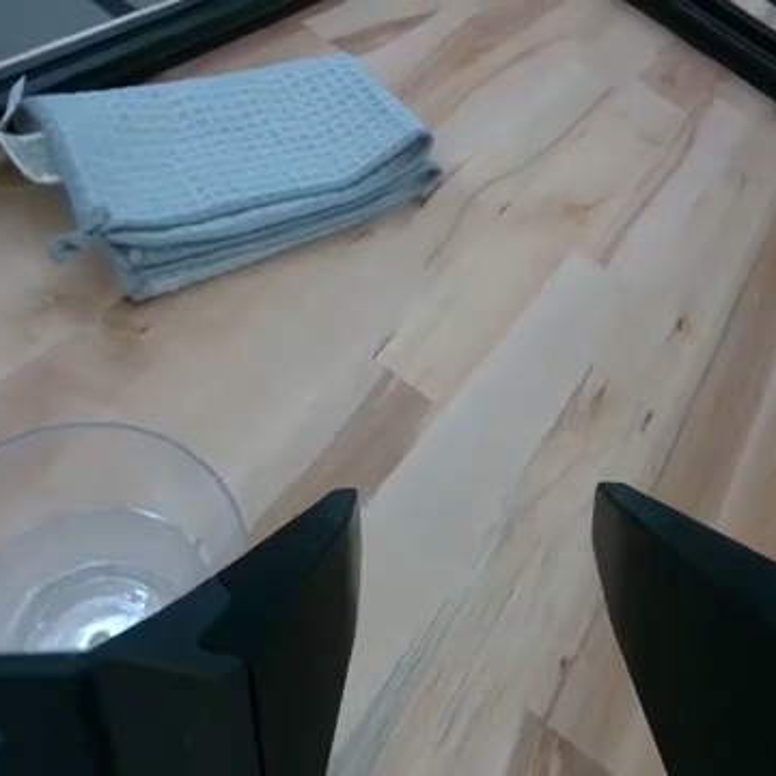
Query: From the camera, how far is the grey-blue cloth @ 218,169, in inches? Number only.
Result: 12.3
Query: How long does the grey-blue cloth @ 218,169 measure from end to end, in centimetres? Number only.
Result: 16.8
